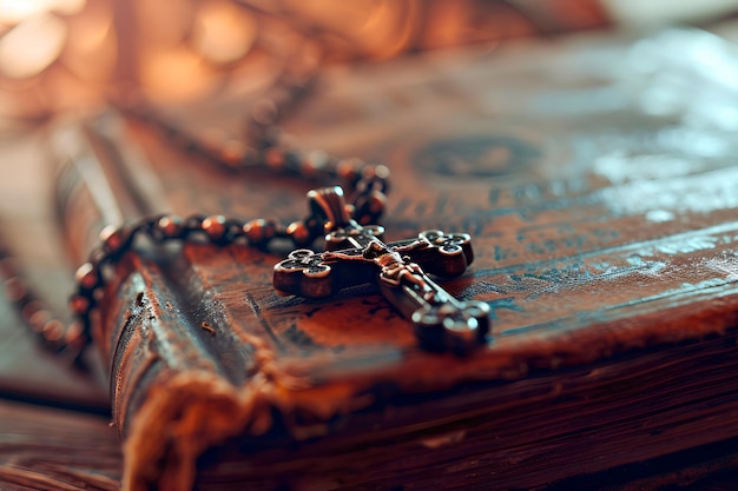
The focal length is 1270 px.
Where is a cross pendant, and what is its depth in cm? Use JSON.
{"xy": [389, 273], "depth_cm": 20.5}
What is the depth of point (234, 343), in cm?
20.1
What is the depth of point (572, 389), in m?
0.20
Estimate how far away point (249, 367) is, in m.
0.20
